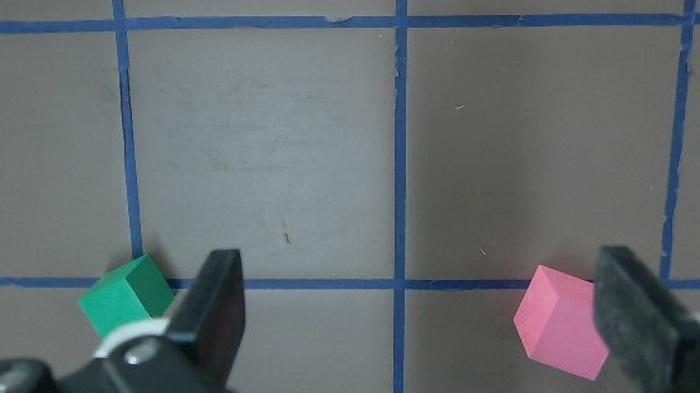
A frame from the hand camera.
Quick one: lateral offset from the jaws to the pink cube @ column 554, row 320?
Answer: Something like 12.4 cm right.
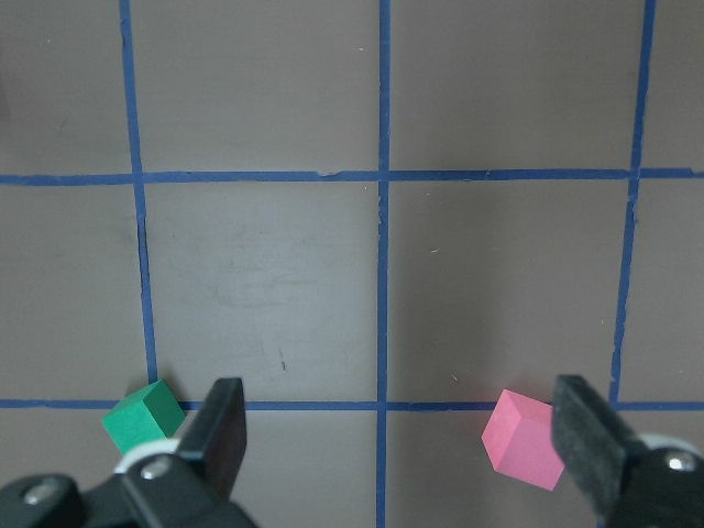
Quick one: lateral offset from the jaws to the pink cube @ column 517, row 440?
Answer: Something like 12.5 cm right.
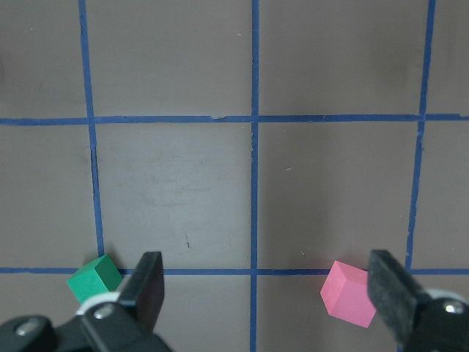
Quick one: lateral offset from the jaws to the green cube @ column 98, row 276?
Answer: Something like 21.8 cm left.
